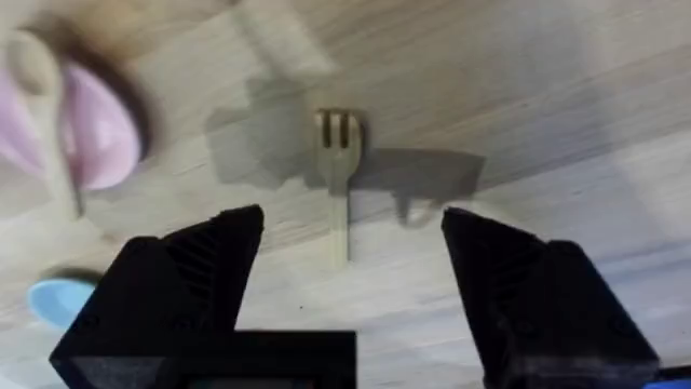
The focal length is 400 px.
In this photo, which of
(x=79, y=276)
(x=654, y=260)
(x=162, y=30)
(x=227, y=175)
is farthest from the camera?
(x=79, y=276)

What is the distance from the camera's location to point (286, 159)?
210 mm

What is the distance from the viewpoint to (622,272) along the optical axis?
251 mm

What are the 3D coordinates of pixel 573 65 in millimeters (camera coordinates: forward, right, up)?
(170, 96, 53)

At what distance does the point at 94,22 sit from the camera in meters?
0.170

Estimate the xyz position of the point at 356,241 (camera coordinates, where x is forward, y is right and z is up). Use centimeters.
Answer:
(24.7, 0.4, -3.3)

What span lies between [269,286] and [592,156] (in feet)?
0.709

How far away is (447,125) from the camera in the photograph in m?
0.191

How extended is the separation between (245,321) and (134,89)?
0.200 meters

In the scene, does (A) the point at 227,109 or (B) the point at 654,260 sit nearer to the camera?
(A) the point at 227,109

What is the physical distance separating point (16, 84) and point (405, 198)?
0.646ft

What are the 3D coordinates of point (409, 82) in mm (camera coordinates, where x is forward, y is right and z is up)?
(179, 27, 48)

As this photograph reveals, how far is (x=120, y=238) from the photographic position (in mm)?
257

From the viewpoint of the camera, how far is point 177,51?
176mm

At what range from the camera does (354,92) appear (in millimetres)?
183

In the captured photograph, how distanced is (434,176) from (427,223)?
0.035 m

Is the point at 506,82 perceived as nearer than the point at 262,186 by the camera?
Yes

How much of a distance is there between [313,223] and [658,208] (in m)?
0.193

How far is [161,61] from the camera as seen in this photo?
0.588ft

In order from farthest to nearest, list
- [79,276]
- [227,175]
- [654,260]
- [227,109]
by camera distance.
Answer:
[79,276] > [654,260] > [227,175] > [227,109]

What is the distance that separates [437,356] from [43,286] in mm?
305

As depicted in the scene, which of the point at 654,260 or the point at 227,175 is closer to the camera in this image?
the point at 227,175

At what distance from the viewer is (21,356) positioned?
1.224 feet
